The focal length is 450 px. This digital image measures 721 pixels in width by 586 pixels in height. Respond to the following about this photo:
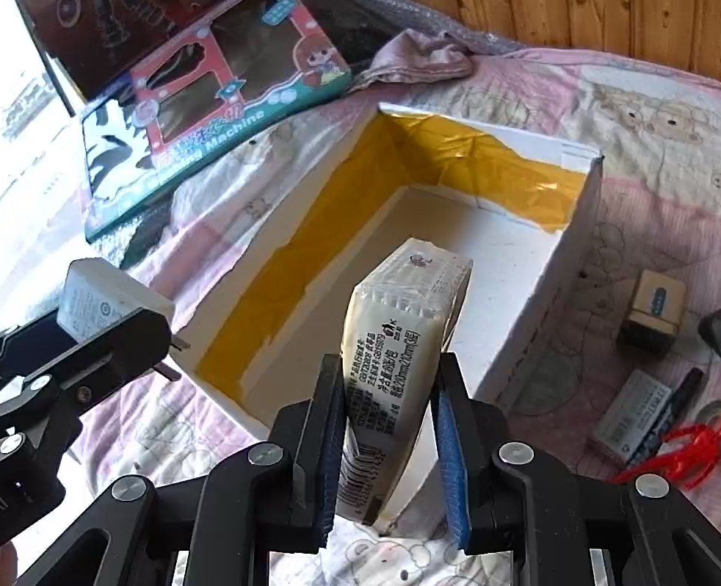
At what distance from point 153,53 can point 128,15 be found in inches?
3.73

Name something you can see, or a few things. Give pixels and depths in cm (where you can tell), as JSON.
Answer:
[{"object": "tissue pack", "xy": [398, 344], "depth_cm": 10.2}, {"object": "red toy", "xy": [695, 447], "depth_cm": 24.8}, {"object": "box", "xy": [567, 263]}, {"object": "small carton", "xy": [655, 311], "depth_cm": 29.5}, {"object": "black pen", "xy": [684, 396], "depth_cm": 28.2}, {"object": "white pack", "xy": [633, 414], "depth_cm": 28.9}]

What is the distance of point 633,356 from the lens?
1.067 feet

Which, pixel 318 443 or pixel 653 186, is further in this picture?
pixel 653 186

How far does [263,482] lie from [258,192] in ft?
1.774

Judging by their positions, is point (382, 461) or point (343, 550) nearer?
point (382, 461)

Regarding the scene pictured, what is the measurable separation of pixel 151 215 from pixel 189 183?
77mm

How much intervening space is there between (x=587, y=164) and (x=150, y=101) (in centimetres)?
67.4

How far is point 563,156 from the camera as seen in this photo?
32.5cm

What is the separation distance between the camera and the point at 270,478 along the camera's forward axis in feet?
0.257

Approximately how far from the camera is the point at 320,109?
1.985ft

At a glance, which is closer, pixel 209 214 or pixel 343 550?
pixel 343 550

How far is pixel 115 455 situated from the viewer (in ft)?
1.421

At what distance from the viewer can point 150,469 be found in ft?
1.340

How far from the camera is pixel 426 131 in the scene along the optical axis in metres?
0.408

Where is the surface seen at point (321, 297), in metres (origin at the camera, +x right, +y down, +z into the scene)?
(-0.040, 0.004, 0.467)

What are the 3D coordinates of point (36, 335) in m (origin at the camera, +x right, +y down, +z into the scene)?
(-0.133, 0.021, 0.150)

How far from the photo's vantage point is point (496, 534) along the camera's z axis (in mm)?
70
